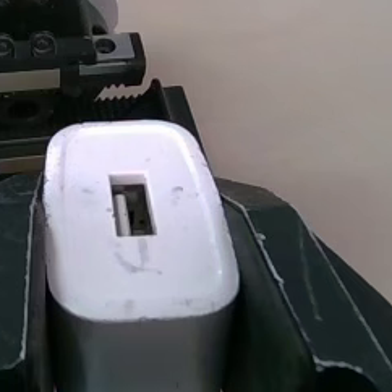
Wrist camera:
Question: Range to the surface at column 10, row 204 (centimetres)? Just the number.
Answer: 7.7

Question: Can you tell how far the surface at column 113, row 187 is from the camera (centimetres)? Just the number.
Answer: 8.3

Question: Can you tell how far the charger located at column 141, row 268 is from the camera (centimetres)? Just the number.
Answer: 7.3

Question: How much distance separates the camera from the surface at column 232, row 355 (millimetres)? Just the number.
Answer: 79

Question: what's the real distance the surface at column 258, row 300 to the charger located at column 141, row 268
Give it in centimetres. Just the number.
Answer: 1.3

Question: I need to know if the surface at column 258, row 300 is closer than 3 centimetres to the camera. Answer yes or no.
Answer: No

